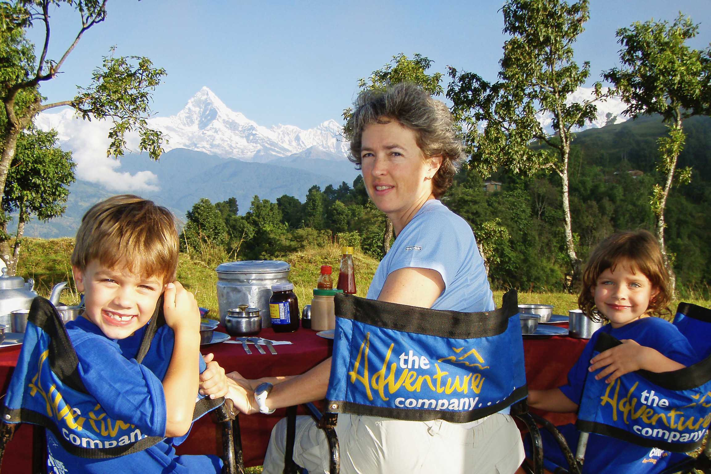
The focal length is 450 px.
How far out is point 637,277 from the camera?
1.83 m

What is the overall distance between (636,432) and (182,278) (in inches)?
424

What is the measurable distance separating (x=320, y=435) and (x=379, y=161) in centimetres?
103

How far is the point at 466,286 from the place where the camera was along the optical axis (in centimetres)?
147

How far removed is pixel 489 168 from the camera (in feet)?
44.8

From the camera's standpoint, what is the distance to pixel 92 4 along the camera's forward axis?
1050 centimetres

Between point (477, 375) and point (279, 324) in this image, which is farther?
point (279, 324)

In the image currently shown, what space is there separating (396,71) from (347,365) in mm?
12968

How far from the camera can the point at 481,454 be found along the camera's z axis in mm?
1387

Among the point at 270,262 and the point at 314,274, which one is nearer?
the point at 270,262

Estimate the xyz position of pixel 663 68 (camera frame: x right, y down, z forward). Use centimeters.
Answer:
(943, -515, 1387)

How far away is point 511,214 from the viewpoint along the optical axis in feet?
176

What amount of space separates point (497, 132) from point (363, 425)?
13611mm

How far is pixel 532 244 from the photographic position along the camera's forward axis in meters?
52.4

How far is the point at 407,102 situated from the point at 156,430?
4.50 ft

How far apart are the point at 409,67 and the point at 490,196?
4639 cm

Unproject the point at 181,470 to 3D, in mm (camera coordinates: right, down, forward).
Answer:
(-504, 677, 1312)

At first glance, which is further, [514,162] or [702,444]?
[514,162]

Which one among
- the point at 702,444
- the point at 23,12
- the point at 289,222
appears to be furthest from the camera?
the point at 289,222

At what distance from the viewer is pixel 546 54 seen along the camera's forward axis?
14312 millimetres

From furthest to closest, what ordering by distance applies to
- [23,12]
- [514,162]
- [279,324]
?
[514,162]
[23,12]
[279,324]

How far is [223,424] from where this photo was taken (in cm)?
142

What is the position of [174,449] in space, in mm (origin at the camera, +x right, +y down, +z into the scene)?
(-544, 638, 1363)
